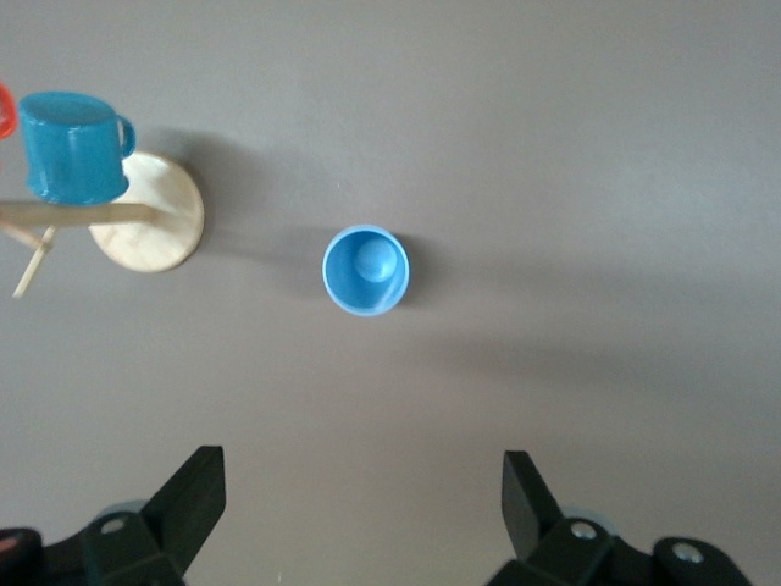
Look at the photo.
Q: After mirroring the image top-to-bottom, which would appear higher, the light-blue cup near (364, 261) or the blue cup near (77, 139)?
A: The light-blue cup.
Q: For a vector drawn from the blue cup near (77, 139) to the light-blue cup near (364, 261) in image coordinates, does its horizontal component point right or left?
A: Right.
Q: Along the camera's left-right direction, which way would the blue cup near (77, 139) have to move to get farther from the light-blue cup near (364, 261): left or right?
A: Left.
